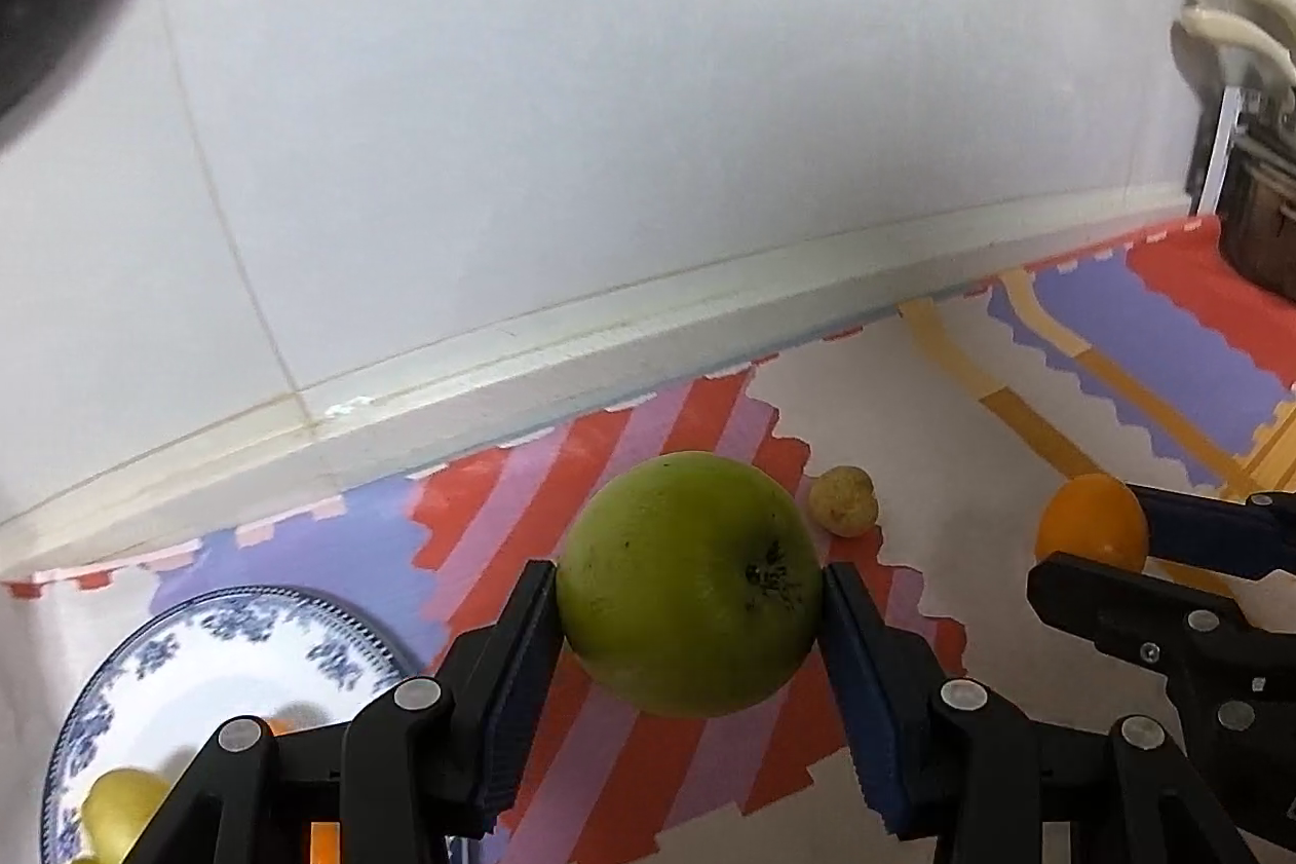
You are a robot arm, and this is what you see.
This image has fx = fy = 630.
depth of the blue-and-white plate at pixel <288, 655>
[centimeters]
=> 20.0
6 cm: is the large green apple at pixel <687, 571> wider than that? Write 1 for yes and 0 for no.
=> 0
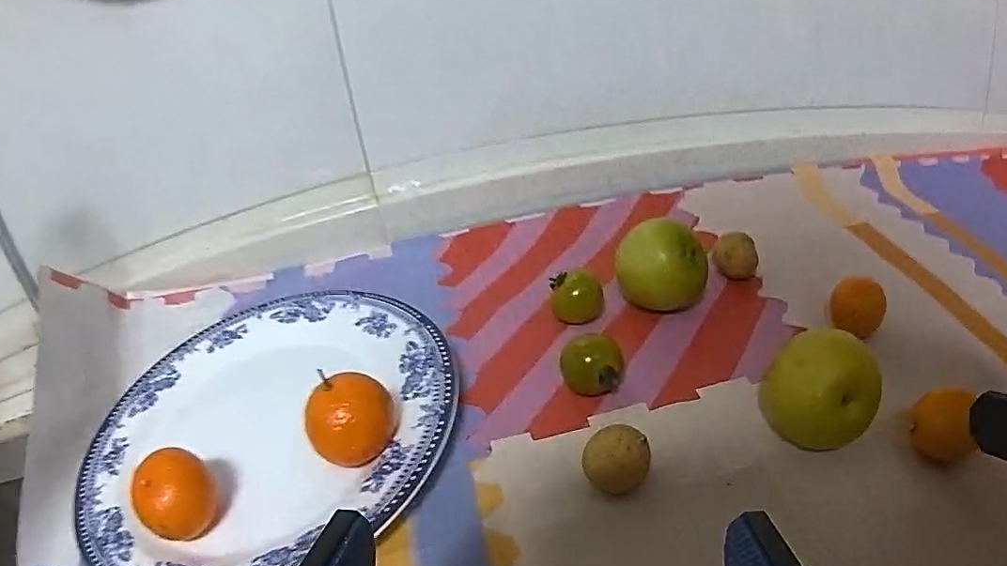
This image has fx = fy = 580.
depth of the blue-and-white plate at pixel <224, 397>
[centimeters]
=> 28.5
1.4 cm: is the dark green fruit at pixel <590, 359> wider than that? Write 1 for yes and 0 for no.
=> 1
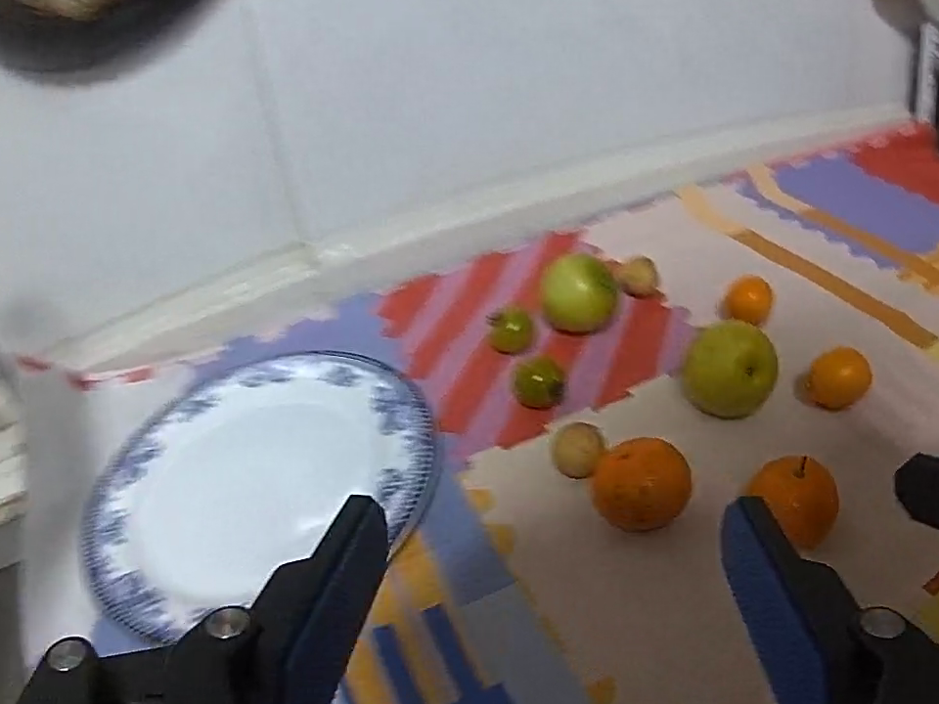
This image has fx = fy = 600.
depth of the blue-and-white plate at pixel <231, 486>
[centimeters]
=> 29.5
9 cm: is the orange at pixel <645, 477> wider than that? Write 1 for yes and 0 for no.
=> 0
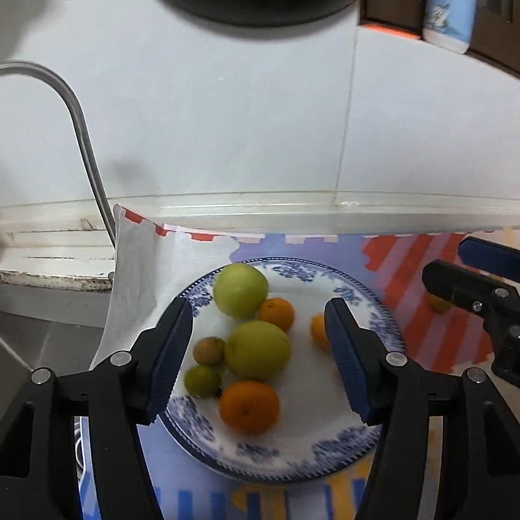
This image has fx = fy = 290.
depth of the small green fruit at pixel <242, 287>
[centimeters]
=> 23.6
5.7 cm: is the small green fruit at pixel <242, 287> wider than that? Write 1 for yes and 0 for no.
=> 0
